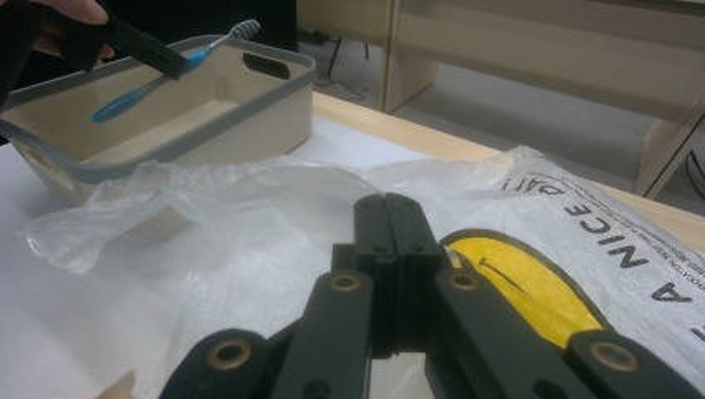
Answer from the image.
Which object has the greater depth, point (476, 75) or point (350, 98)?

point (476, 75)

I want to know how far point (695, 173) is from the camera. Report lengths in m.

about 1.61 metres

Quick one: depth of point (356, 30), in m?

about 1.77 metres

the depth at point (522, 120), in m?

about 1.98 metres

What is the depth value of point (376, 125), in m?

about 0.51 metres

From the camera's point of view, is point (561, 47) more than 2 metres away?

no

Distance of point (476, 75) relative to point (522, 120), in m?

about 0.60 metres

